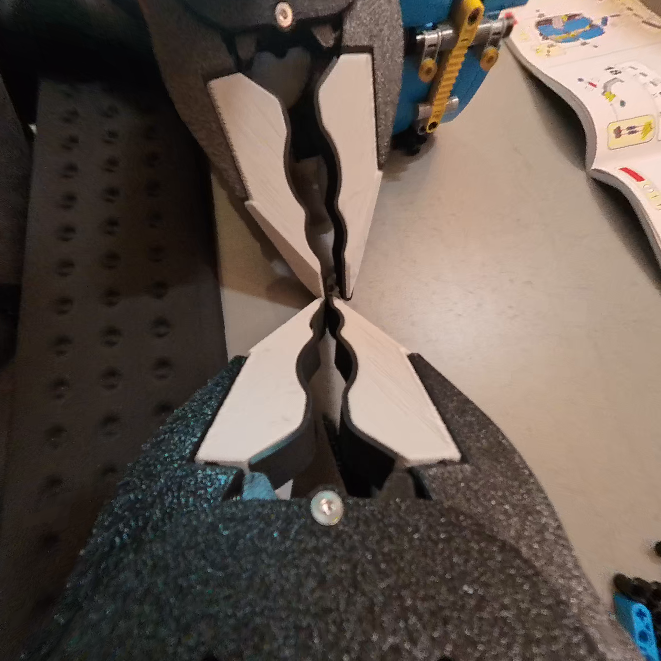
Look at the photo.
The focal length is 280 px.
1. What is the distance between the camera and the open instruction booklet near (608, 107)?
7.3 inches
2. From this vantage point, how far off is the yellow toothed beam near (454, 64)?
5.4 inches
3. Which of the two, the point at (555, 127) or the point at (630, 267), is further from the camera?
the point at (555, 127)
4. Give the 3D distance separating the yellow toothed beam near (454, 64) and the point at (630, 267).
6.3 inches
5. Does the point at (302, 654) appear deeper in the image than the point at (596, 402)?
nope
6. Distance of the point at (508, 305) from the lens?
6.6 inches
7. how far is it the open instruction booklet near (608, 107) to the point at (302, 654)
12.1 inches
